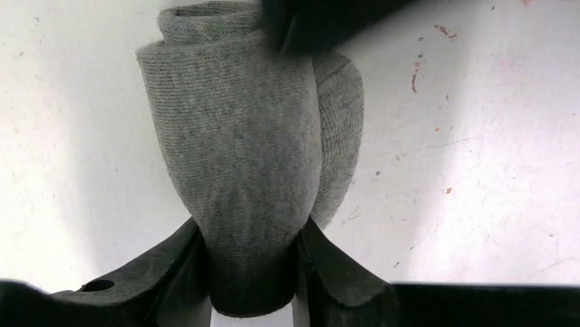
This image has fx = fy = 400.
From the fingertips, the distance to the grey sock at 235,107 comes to 6.1 centimetres.
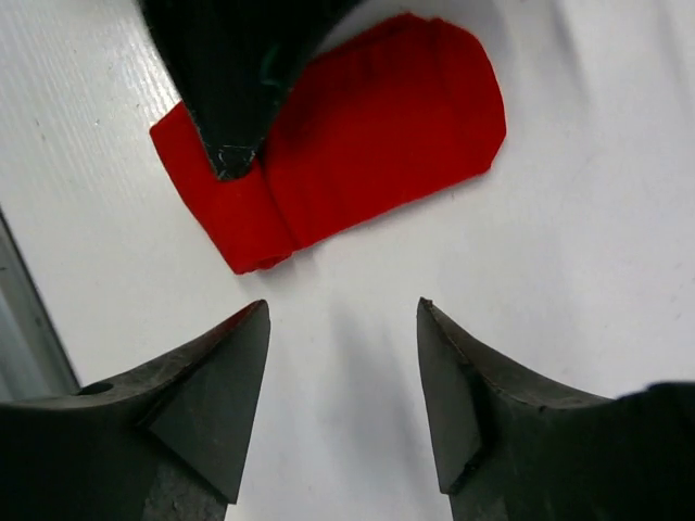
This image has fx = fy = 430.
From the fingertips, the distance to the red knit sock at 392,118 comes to 11.1 centimetres.
